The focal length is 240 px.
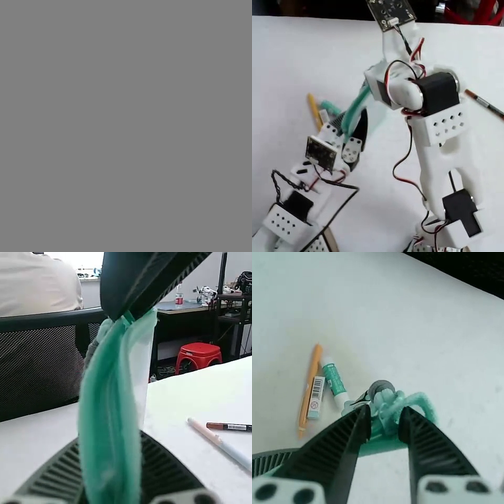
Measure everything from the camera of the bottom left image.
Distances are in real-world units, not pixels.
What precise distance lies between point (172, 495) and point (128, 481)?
0.74 inches

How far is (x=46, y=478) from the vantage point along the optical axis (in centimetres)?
8.9

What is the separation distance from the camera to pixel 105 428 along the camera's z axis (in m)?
0.102

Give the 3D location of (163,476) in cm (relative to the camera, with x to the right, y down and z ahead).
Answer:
(1.4, 3.8, 9.2)

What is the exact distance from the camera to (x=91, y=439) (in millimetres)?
98

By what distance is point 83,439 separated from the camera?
0.099m

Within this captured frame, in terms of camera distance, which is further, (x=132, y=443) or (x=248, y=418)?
(x=248, y=418)

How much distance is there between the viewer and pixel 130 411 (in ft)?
0.338

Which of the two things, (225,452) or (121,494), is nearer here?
(121,494)

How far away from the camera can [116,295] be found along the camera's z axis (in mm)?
109

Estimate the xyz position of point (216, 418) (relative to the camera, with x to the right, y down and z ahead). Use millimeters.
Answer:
(186, 84, 500)

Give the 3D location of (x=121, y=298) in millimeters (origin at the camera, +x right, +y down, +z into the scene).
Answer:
(-2, -36, 108)

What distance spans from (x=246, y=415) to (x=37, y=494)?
51.4 cm

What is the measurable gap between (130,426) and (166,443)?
13.72 inches

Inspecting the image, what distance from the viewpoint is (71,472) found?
93mm

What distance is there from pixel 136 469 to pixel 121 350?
51 millimetres

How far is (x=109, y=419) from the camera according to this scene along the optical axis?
0.340 ft

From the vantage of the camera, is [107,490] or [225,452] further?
[225,452]

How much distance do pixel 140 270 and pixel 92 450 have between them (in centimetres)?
7.6

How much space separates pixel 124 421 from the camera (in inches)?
4.01

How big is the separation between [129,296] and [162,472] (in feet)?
0.246
